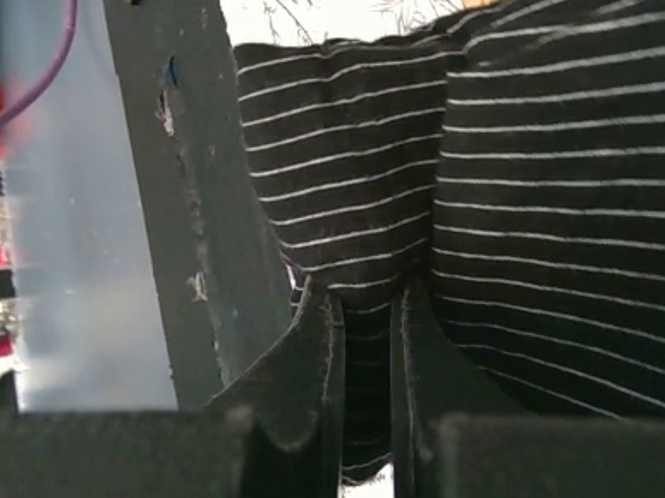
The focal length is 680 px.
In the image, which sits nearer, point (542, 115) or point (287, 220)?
point (542, 115)

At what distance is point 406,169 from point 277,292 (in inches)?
4.39

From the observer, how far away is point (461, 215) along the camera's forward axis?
0.129m

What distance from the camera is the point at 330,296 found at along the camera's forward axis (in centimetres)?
13.1

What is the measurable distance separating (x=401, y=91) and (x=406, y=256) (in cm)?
3.2

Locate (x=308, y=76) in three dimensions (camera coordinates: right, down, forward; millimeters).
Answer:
(-5, -35, 134)

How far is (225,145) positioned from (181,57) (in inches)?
2.33

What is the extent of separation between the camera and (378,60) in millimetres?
133

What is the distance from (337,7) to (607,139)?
4.35 inches

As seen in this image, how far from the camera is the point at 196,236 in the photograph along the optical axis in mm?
287

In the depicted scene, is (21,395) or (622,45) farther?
(21,395)

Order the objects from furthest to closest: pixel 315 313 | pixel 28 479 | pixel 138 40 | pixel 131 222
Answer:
pixel 131 222 → pixel 138 40 → pixel 315 313 → pixel 28 479

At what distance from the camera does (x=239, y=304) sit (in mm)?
258

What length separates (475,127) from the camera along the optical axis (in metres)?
0.124

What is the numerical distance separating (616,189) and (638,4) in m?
0.030

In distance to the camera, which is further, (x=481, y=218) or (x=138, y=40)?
(x=138, y=40)

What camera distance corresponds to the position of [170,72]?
0.301m

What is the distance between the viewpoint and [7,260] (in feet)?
2.300

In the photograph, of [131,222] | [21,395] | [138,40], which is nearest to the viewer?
[138,40]

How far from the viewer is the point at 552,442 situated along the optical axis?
33 mm

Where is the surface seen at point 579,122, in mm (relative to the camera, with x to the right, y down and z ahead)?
(41, -21, 107)

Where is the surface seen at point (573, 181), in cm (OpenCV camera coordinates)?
(4.0, -1.1, 11.0)
